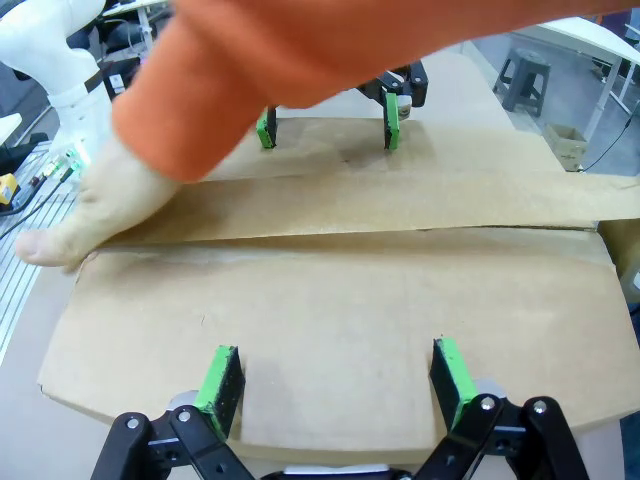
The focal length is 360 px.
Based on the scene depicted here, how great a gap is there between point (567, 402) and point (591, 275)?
7.5 cm

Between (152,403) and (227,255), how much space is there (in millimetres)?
87

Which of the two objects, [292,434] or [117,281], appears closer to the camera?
[292,434]

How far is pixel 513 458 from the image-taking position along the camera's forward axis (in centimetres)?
8.5

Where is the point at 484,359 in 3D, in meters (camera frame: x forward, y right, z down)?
(0.136, 0.071, 0.045)

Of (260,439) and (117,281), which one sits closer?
(260,439)

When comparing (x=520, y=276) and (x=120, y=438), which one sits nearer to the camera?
(x=120, y=438)

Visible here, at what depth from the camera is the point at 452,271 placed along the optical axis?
167 mm

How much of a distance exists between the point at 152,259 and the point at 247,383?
0.108m

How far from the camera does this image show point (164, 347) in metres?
0.155

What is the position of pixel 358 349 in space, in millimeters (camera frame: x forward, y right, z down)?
(146, 18, 40)

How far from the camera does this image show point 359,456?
0.396 feet

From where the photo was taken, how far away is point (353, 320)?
0.155 metres

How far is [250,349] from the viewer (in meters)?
0.151

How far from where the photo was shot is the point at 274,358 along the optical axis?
0.147m

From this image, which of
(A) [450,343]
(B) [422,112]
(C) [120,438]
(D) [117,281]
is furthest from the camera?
(B) [422,112]

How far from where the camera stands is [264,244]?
7.64 inches

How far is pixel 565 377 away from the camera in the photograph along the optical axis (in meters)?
0.123

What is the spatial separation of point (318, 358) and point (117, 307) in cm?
11.1

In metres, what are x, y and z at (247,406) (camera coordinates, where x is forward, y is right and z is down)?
(0.134, -0.026, 0.061)

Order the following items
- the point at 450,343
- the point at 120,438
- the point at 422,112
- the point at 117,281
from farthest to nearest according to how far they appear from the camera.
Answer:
1. the point at 422,112
2. the point at 117,281
3. the point at 450,343
4. the point at 120,438

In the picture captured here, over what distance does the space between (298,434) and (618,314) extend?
0.165 meters
